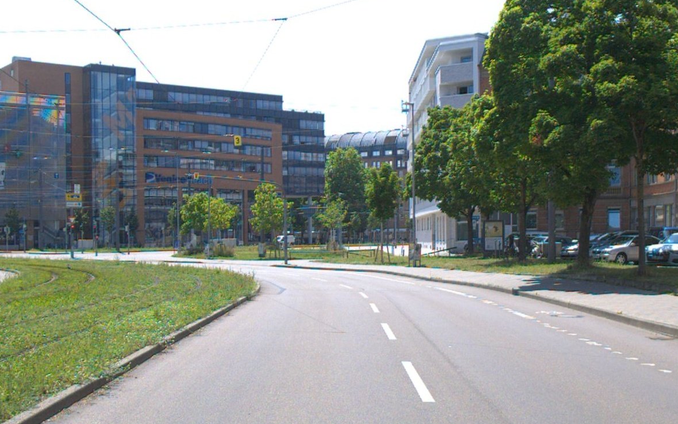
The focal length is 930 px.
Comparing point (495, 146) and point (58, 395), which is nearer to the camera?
point (58, 395)

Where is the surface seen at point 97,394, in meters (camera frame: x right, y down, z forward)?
(-2.42, 1.75, 9.35)

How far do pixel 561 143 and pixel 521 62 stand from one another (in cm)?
739

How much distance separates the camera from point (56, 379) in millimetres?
9320

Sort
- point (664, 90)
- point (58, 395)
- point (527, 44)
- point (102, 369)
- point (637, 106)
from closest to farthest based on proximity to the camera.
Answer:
point (58, 395) < point (102, 369) < point (664, 90) < point (637, 106) < point (527, 44)

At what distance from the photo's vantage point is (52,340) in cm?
1369

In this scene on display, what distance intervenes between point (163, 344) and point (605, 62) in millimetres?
19390

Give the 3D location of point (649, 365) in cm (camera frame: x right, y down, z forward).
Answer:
(410, 194, 1222)

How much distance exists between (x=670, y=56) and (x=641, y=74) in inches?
44.5

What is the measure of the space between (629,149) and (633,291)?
533cm

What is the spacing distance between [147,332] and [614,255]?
32.9m

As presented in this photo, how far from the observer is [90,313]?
1862 cm

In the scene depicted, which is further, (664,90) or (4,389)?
(664,90)

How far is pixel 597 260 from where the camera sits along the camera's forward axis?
124 ft

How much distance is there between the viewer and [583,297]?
84.2ft

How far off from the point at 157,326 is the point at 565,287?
17.5 metres

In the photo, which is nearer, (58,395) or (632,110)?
(58,395)

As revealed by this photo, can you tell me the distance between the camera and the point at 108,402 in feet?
29.5

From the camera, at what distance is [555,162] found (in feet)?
113

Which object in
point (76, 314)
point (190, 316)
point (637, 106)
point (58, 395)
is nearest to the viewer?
point (58, 395)

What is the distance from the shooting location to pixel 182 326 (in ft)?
48.8

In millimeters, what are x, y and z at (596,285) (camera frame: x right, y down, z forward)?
(8358, 2271, 30020)

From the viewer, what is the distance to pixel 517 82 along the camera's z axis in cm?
3286
